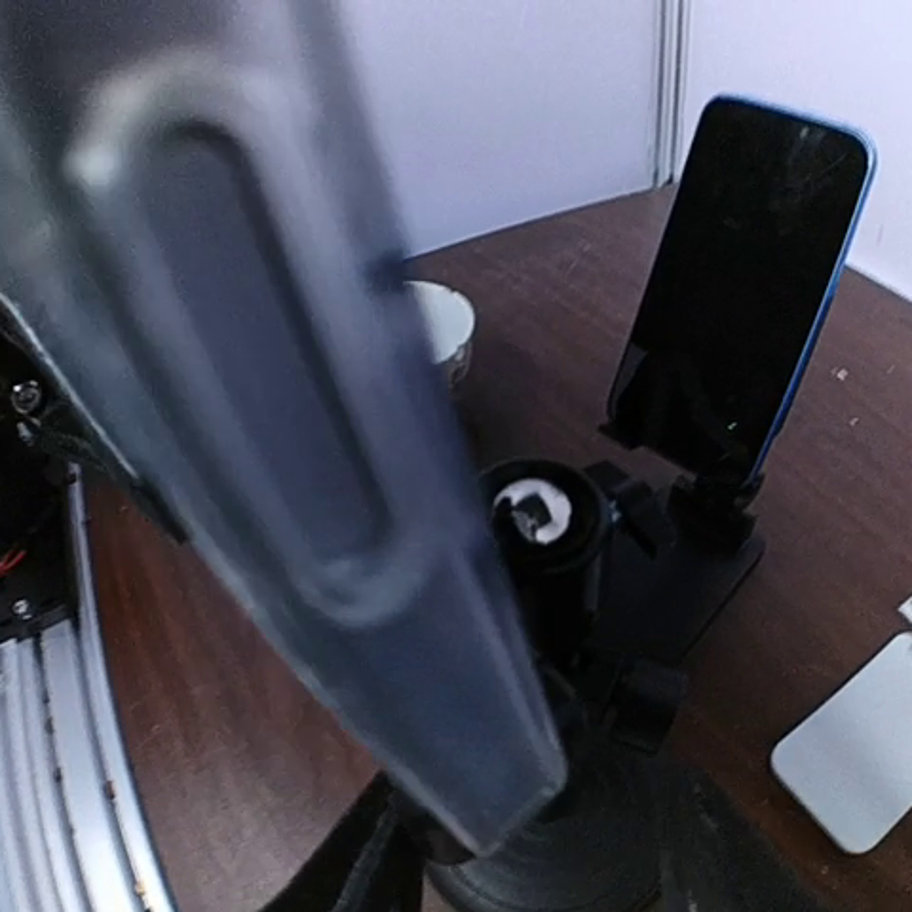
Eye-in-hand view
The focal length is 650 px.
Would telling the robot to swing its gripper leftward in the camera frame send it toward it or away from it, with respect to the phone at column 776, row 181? Away from it
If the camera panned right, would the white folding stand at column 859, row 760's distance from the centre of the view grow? No
